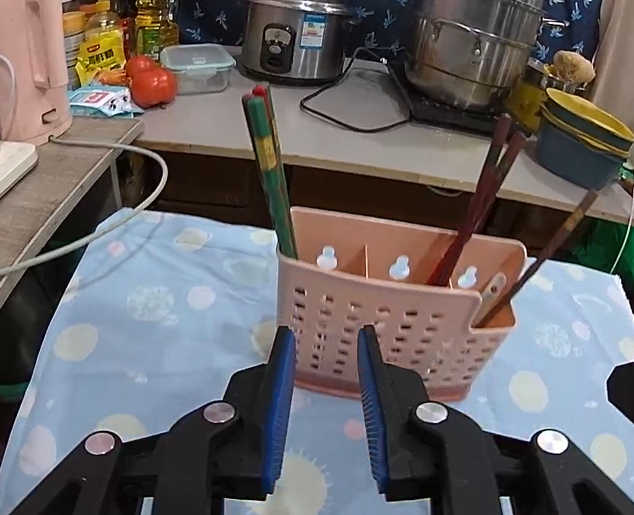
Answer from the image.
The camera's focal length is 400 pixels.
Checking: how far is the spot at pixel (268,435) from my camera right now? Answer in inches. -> About 3.0 inches
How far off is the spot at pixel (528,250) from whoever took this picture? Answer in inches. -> About 33.6 inches
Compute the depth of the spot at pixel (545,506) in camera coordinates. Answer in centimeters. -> About 5.2 centimeters
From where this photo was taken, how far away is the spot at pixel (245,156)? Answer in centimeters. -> About 59.4 centimeters
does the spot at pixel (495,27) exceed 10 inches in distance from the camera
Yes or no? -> Yes
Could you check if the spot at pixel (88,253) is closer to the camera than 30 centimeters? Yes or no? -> No
